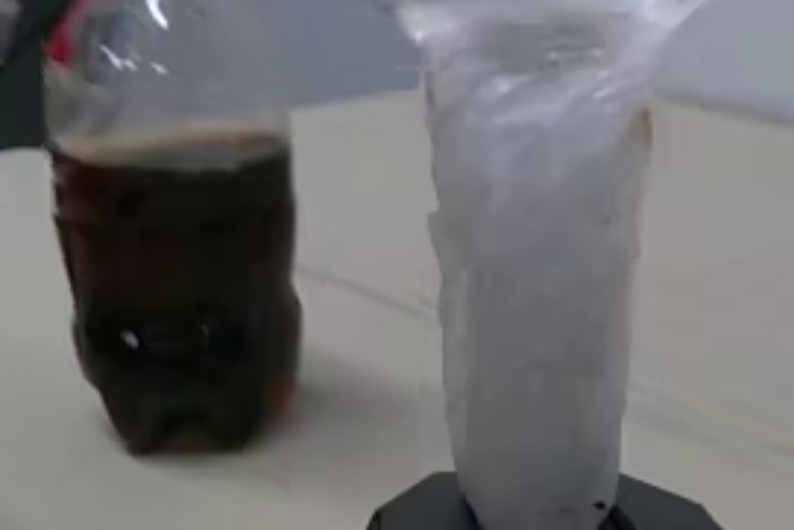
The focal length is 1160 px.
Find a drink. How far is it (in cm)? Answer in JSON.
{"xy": [174, 221], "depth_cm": 28.9}
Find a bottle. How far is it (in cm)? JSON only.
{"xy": [168, 127], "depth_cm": 28.2}
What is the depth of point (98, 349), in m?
0.300
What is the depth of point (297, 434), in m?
0.320
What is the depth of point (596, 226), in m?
0.078
